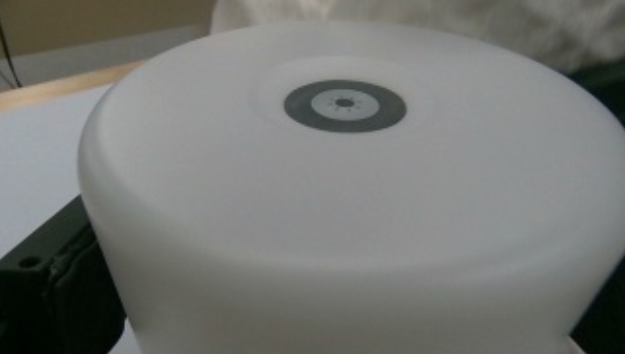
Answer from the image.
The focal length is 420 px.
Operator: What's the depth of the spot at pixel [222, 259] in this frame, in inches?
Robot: Looks like 1.9 in.
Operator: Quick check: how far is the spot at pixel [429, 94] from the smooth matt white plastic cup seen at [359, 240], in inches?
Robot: They're about 1.4 in apart.
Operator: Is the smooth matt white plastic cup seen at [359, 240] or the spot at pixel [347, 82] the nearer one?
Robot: It's the smooth matt white plastic cup seen at [359, 240].
